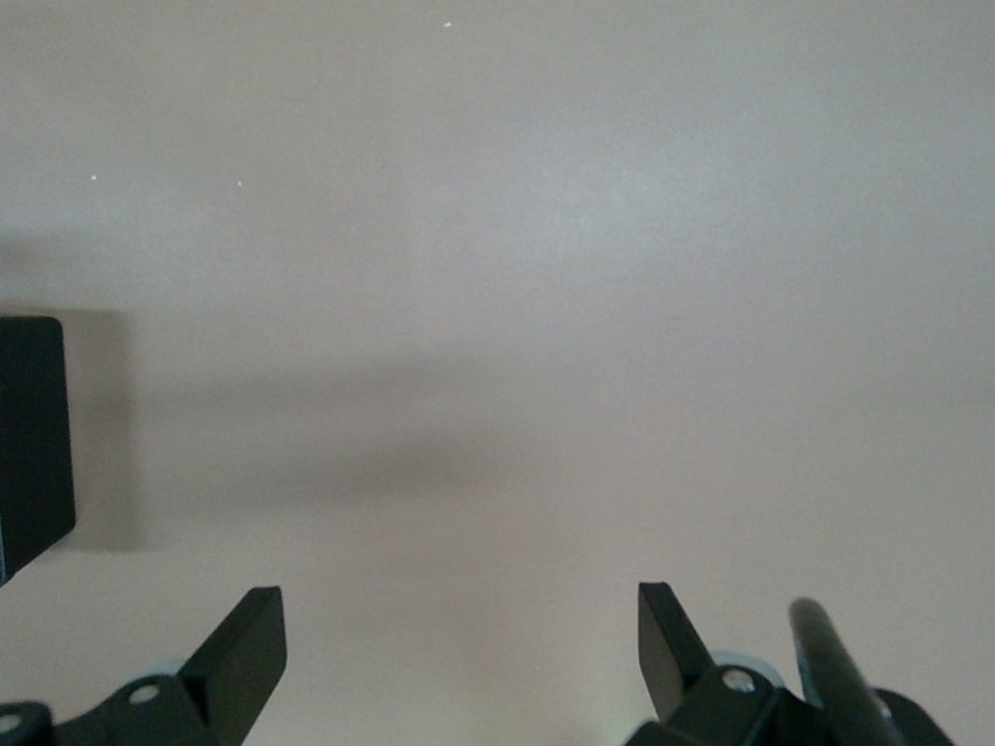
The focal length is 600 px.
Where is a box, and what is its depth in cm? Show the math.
Pixel: (30, 443)
Edge pixels: (38, 317), (38, 555)
Size in the image = 555 − 317 = 238 px
True size ≈ 22.0 cm
Distance = focal length × true size ÷ size in the image = 600 × 22.0 ÷ 238 = 55.5 cm
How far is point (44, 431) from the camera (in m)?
0.554
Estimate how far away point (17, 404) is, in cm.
51.6
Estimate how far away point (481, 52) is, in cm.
54.1
